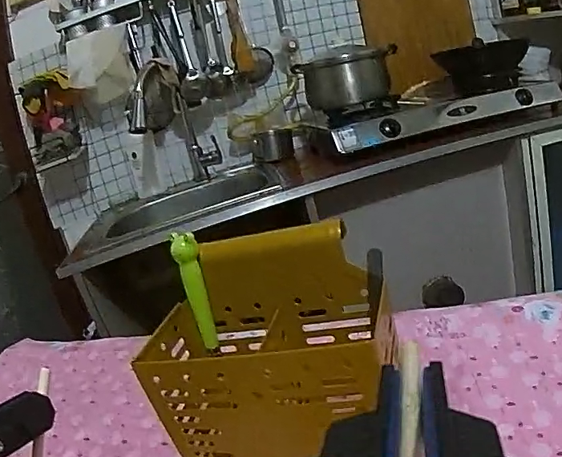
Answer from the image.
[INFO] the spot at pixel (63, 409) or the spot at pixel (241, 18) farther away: spot at pixel (241, 18)
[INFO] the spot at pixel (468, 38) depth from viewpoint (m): 1.65
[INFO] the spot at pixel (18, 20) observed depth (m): 1.42
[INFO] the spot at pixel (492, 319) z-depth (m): 0.42
